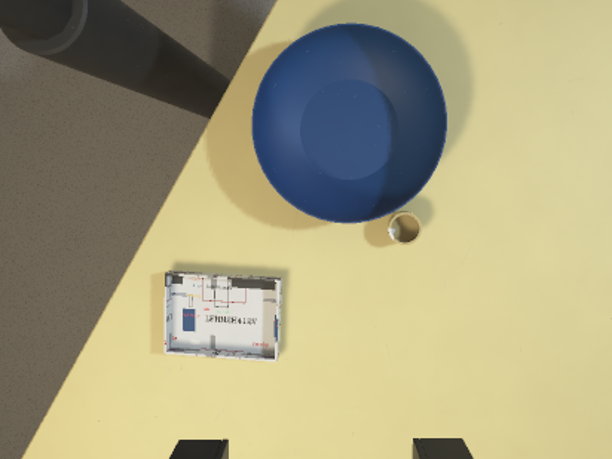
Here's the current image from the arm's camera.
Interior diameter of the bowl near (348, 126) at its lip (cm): 16.3
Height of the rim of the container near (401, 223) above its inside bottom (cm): 1.8
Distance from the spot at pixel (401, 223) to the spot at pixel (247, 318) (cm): 17.8
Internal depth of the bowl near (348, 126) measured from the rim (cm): 4.6
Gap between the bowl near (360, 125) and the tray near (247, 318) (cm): 7.5
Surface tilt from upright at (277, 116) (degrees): 50
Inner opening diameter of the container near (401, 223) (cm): 2.6
